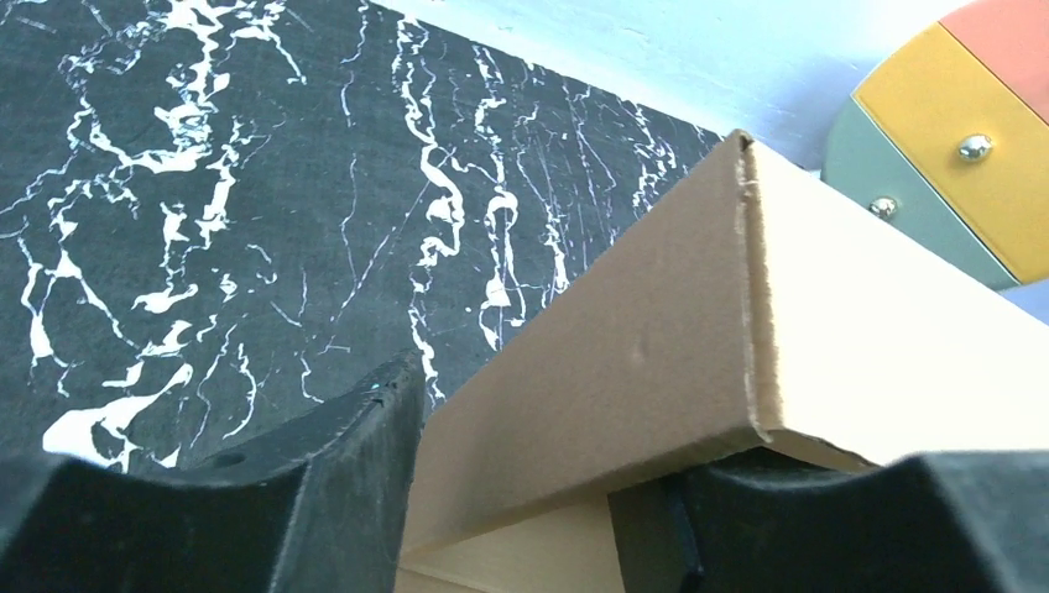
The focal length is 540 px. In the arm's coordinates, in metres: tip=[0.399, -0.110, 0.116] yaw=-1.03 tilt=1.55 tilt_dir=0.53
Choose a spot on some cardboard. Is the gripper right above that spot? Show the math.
Cardboard: at (766, 326)
Where the gripper would land: (506, 364)
Error right in the picture ≈ 0.000 m
Error up in the picture ≈ -0.039 m (as if seen from straight overhead; perspective puts the point's pixel above the landing spot)
Picture right, in the arm's axes = (cos(yaw), sin(yaw)) = (cos(-1.03), sin(-1.03)) = (0.515, -0.857)
Picture up, in the arm's axes = (-sin(yaw), cos(yaw)) = (0.857, 0.515)
Move = error right · picture right + error up · picture up = 0.000 · (0.515, -0.857) + (-0.039) · (0.857, 0.515) = (-0.033, -0.020) m
Goal = tip + move = (0.399, -0.110) + (-0.033, -0.020) = (0.366, -0.130) m
Length of the move = √((-0.033)² + (-0.020)²) = 0.039 m
Lined up (within 0.02 m)? 0.039 ≥ 0.02, so no
